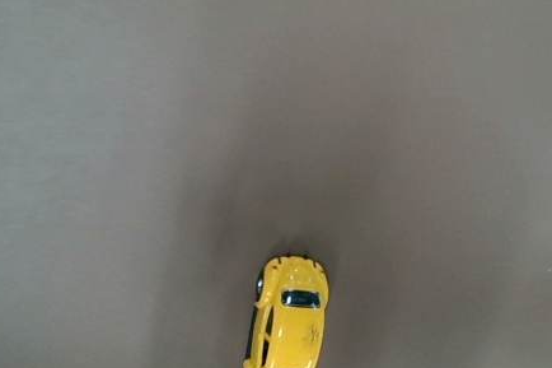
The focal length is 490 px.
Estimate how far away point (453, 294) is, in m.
0.379
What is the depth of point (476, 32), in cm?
33.9
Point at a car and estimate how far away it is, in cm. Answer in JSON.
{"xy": [286, 349], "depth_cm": 30.4}
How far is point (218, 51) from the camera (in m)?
0.289
